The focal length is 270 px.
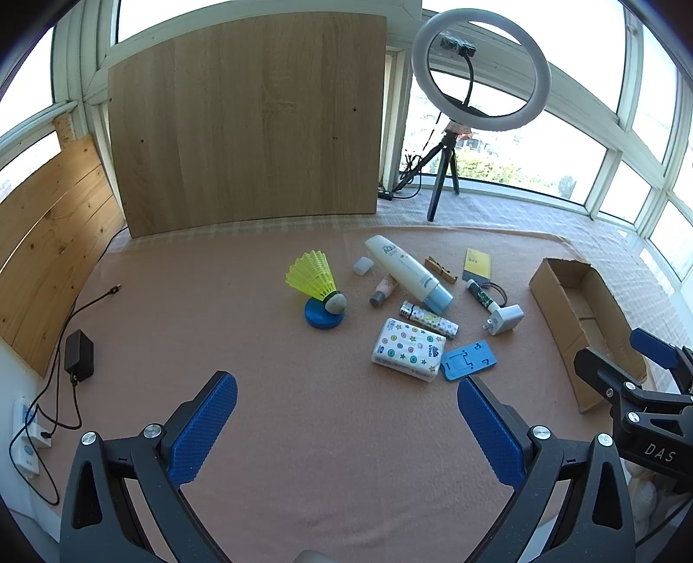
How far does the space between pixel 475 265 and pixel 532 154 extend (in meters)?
0.55

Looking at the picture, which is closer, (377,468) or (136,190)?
(377,468)

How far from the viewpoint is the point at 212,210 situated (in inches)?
18.03

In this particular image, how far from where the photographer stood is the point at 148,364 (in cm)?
27.3

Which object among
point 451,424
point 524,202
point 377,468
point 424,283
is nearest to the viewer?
point 377,468

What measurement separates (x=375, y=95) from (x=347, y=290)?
0.35m

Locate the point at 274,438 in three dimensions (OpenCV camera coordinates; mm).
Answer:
(-76, 146, 238)

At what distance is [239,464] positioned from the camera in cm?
21.4

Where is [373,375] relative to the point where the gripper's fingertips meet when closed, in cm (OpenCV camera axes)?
(2.8, 5.5, 16.3)

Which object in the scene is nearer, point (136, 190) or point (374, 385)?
point (374, 385)

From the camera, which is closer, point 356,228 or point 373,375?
point 373,375

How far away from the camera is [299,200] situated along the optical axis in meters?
0.48

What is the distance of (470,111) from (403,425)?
0.54 m

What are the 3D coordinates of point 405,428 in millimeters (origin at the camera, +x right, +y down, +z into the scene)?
(60, 139, 252)

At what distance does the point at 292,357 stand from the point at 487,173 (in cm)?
73.1

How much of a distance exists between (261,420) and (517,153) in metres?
0.89

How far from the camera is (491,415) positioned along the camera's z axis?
0.08 meters

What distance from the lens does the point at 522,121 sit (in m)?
0.33

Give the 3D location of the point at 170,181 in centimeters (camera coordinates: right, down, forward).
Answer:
(-34.8, -22.3, 40.0)

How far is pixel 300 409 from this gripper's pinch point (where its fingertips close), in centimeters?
16.4

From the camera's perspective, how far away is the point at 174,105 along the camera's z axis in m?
0.31

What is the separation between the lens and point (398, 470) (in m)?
0.22

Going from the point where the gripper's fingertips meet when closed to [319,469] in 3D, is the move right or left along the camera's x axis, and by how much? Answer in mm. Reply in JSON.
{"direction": "left", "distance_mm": 28}

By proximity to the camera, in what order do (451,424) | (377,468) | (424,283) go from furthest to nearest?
(424,283)
(451,424)
(377,468)

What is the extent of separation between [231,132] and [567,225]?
94.0 cm

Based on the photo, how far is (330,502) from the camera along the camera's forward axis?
0.20 meters

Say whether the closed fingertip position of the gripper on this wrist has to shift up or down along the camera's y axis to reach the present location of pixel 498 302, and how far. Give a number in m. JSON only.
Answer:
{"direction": "up", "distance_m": 0.024}
